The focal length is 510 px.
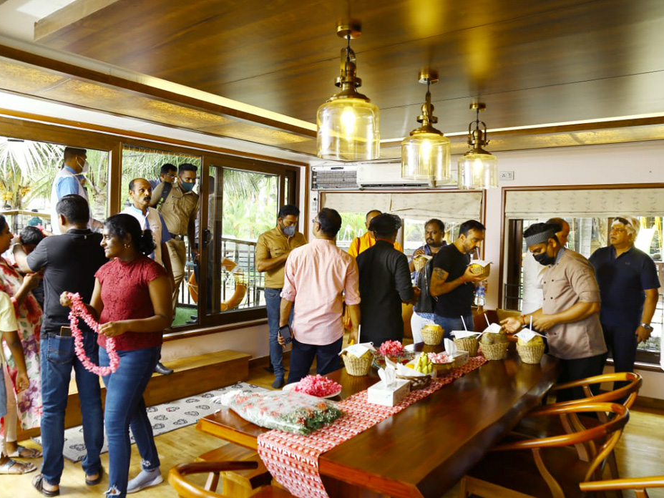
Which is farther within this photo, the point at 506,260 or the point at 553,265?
the point at 506,260

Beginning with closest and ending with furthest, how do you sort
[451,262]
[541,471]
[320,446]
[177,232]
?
[320,446], [541,471], [451,262], [177,232]

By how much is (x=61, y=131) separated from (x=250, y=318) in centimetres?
277

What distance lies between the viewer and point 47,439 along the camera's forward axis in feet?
9.30

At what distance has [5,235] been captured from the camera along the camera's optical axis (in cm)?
294

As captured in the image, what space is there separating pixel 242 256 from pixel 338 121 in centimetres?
410

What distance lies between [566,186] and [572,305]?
2402 mm

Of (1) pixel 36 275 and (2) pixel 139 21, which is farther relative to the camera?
(1) pixel 36 275

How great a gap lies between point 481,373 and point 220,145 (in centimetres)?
376

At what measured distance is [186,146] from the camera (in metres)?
5.11

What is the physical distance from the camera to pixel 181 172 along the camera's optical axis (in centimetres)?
515

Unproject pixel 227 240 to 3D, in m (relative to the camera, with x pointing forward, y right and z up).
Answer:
(5.69, -1.17, 0.09)

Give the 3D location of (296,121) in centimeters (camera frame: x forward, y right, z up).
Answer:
(477, -33, 120)

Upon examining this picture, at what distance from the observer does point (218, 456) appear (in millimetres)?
2275

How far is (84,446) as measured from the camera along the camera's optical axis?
3550mm

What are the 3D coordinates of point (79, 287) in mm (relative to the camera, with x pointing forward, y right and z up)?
(2873, -1430, -216)

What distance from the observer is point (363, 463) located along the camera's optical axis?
158 cm

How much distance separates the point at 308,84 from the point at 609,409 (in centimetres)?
232

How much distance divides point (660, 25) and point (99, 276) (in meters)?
2.85

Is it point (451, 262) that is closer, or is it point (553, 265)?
point (553, 265)

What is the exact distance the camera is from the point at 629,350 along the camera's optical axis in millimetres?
4071

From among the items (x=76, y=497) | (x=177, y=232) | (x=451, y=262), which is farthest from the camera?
(x=177, y=232)

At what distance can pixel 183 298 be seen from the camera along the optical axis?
5.31m
